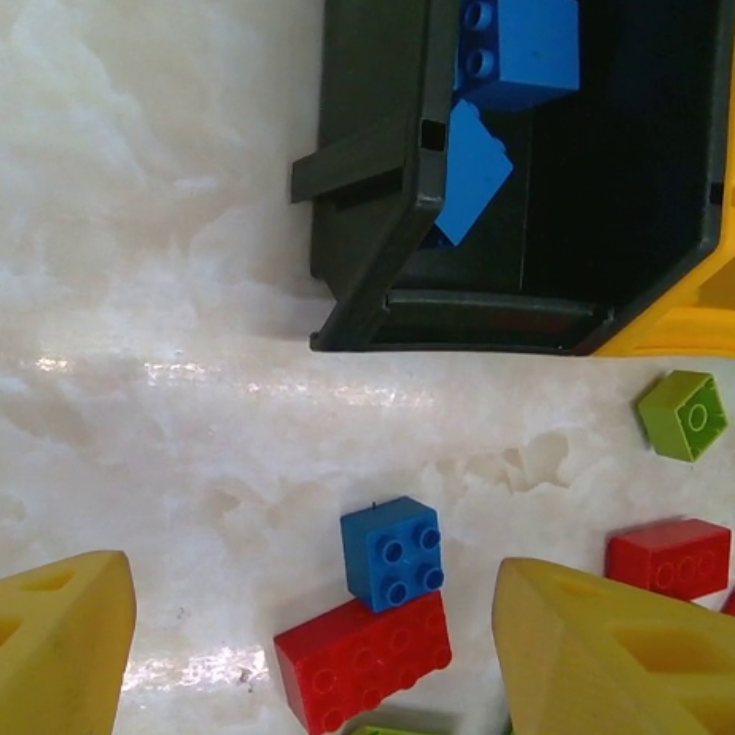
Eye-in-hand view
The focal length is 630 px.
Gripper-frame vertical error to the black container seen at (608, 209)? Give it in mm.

Go 21 mm up.

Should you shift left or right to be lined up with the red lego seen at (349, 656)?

It's right for the red lego seen at (349, 656).

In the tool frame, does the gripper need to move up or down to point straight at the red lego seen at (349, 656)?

In the gripper's own frame, the vertical direction toward the red lego seen at (349, 656) is down.

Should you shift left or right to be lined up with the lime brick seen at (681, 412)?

It's right for the lime brick seen at (681, 412).

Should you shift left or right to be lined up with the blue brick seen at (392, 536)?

It's right for the blue brick seen at (392, 536).

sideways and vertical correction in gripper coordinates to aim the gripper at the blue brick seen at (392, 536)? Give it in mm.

Move the gripper 28 mm right and 85 mm down.

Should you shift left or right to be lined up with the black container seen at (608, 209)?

It's right for the black container seen at (608, 209).

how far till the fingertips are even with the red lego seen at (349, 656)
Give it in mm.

85 mm ahead.

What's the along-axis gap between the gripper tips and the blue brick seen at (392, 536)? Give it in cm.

10.5 cm more.

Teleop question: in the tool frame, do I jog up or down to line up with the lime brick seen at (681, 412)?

In gripper coordinates, pointing straight at the lime brick seen at (681, 412) requires the gripper to move down.

